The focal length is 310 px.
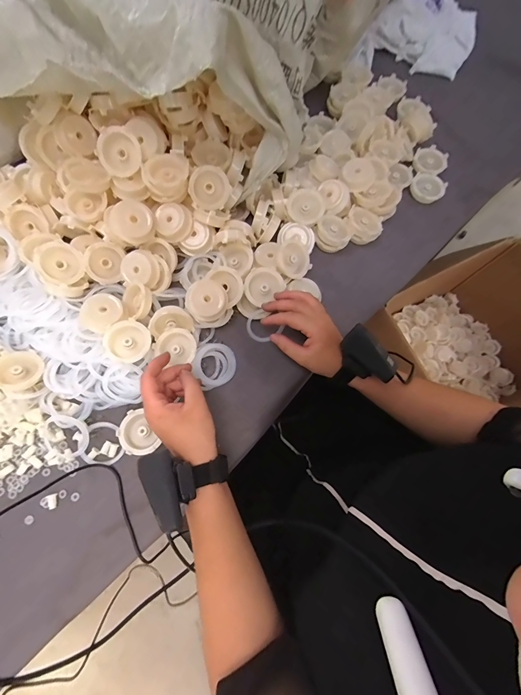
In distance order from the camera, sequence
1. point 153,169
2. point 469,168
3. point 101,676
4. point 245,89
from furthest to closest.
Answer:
point 101,676 > point 469,168 > point 153,169 > point 245,89

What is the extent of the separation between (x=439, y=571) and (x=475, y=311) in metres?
1.081

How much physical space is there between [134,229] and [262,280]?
0.177m

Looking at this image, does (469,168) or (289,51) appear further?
(469,168)

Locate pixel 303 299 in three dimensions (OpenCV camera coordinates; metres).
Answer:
(0.055, -0.061, 0.389)

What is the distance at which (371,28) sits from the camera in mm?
623

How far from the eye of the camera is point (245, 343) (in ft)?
1.363

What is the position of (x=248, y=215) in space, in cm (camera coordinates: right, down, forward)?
(-1.9, -20.5, 47.1)

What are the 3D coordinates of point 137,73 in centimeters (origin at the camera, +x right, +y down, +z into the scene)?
(-13.2, -29.6, 33.0)

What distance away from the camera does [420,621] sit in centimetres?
19.9

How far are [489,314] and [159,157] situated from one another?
1.118 metres

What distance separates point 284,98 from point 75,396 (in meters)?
0.425

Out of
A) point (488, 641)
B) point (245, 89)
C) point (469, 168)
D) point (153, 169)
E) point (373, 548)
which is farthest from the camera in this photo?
point (469, 168)

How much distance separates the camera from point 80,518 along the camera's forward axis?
35.5 centimetres

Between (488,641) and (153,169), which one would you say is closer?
(488,641)

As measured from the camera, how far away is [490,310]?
1020mm

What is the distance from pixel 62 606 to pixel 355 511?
13.05 inches

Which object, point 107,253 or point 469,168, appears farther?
point 469,168

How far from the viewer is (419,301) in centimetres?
110.2

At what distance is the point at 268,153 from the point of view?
1.322 feet

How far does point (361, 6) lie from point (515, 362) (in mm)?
1100

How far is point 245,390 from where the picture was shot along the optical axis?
396 millimetres

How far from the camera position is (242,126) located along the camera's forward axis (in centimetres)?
41.7
